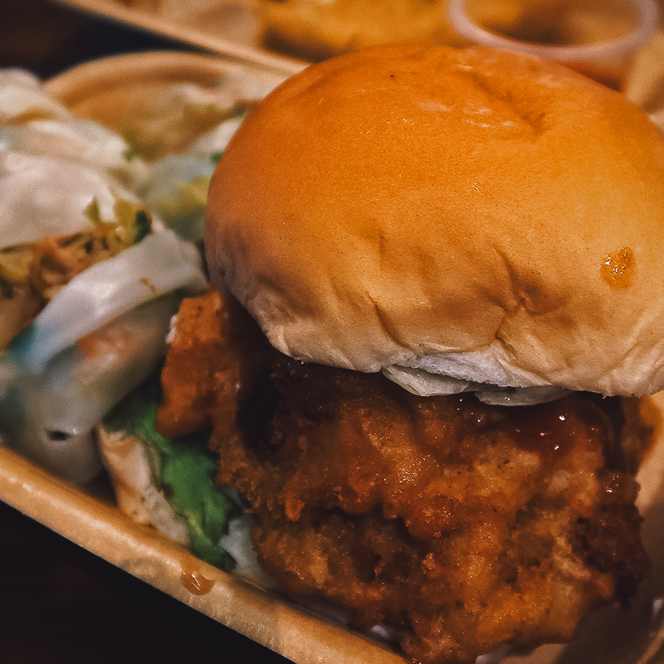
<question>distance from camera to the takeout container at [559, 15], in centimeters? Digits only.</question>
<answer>34.0</answer>
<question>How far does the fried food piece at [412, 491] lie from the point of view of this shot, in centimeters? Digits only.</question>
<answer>18.5</answer>
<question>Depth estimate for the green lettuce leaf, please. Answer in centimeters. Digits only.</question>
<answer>21.6</answer>
